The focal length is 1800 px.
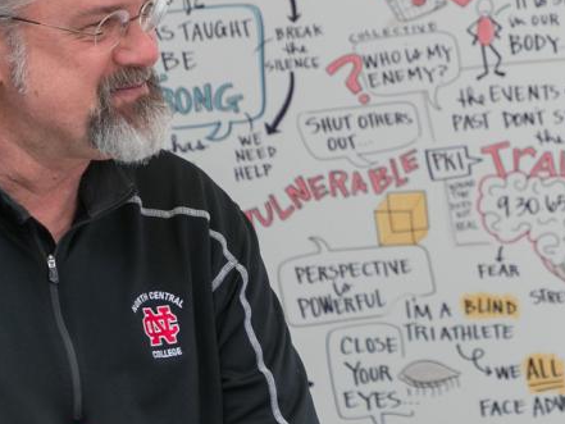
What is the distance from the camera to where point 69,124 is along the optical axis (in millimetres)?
2267

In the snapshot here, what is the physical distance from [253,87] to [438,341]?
1.93 ft

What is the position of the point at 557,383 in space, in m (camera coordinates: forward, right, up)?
(3.25, 0.50, -0.31)

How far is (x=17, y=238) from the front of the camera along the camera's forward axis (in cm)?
221

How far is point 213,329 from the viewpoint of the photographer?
2363 millimetres

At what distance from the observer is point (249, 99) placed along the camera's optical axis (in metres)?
3.41

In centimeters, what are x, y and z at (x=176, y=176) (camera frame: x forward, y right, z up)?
(244, -14, 5)

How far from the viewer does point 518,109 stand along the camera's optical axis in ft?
10.6

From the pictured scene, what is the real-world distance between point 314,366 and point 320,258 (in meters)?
0.21

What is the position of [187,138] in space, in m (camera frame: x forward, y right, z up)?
(3.43, -0.18, 0.14)

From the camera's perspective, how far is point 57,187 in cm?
231

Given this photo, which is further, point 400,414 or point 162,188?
point 400,414

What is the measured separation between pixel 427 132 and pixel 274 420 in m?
1.03

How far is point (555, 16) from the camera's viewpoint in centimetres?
322

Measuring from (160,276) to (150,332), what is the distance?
3.0 inches

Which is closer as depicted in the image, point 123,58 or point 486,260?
point 123,58

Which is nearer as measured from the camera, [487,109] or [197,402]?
[197,402]

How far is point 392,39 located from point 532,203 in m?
0.40

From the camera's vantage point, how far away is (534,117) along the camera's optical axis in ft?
10.6

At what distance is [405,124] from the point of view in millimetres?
3319

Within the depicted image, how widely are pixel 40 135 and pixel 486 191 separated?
121cm
